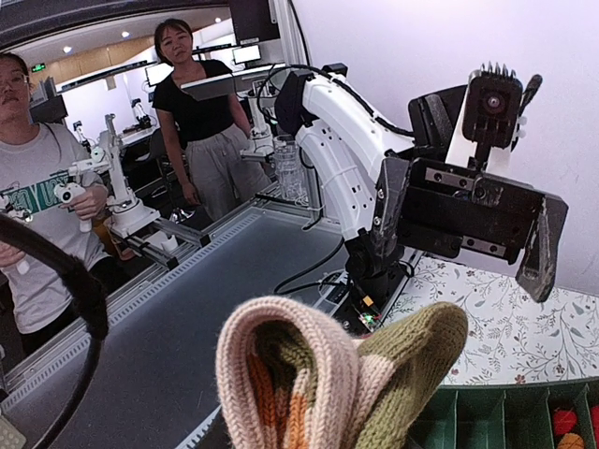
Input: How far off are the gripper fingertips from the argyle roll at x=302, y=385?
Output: About 0.034 m
